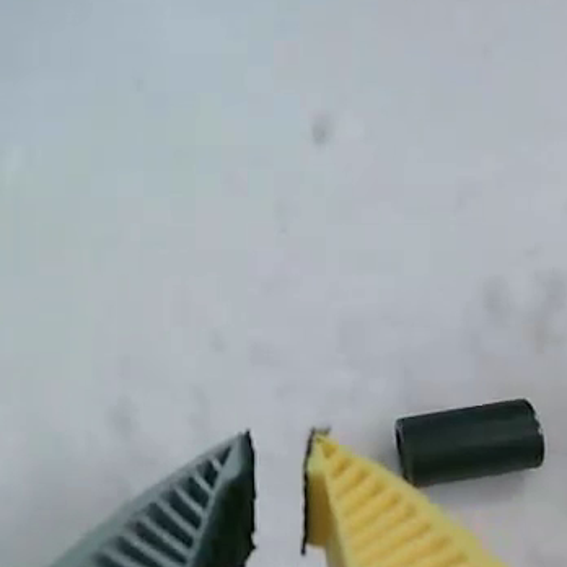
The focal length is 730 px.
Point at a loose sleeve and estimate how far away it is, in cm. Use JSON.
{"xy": [470, 443], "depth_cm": 17.4}
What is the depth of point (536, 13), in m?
0.285
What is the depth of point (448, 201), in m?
0.234
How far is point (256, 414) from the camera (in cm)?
19.6
